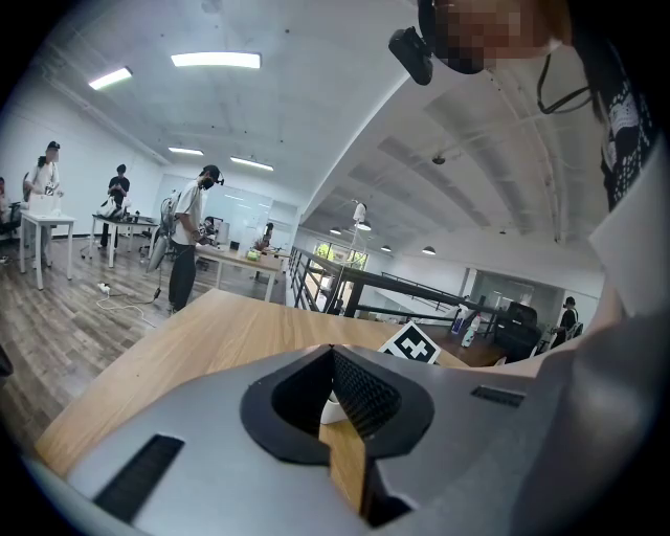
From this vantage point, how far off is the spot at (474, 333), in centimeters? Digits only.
78.7

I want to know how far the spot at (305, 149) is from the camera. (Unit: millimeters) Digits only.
3492

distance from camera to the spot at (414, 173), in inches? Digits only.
125.5

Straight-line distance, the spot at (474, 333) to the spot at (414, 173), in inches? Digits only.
147.6

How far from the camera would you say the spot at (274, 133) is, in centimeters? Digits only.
303.5

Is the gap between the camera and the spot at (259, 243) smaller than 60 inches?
nope

